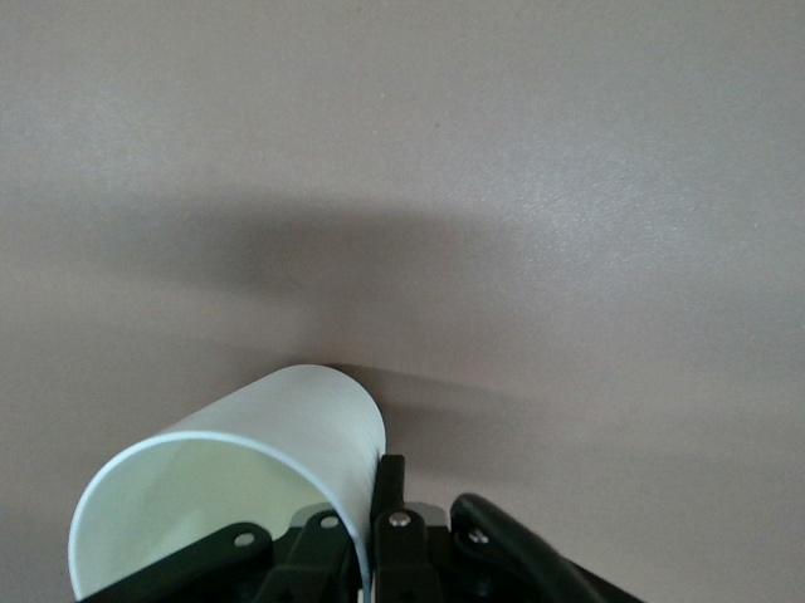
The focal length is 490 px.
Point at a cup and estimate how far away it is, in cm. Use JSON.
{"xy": [292, 442], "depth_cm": 11.3}
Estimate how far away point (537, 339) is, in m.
0.180
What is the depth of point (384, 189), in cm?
17.6
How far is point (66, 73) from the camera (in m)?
0.179
